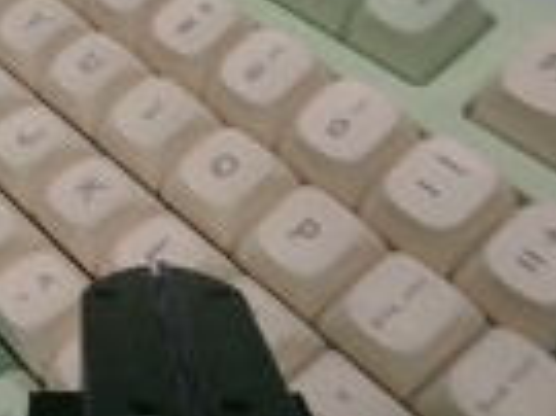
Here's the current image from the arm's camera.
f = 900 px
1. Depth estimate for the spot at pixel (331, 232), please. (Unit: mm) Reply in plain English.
The spot at pixel (331, 232) appears at a camera distance of 145 mm.
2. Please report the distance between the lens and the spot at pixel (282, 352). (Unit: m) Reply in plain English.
From the viewpoint of this photo, the spot at pixel (282, 352) is 0.135 m away.
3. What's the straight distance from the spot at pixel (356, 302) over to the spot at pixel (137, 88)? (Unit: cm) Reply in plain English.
The spot at pixel (137, 88) lies at a distance from the spot at pixel (356, 302) of about 5.9 cm.
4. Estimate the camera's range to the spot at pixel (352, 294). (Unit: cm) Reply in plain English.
The camera sees the spot at pixel (352, 294) at a depth of 13.9 cm.
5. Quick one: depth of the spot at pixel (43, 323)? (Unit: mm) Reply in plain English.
The distance from the camera to the spot at pixel (43, 323) is 138 mm.
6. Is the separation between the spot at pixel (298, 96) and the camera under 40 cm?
Yes
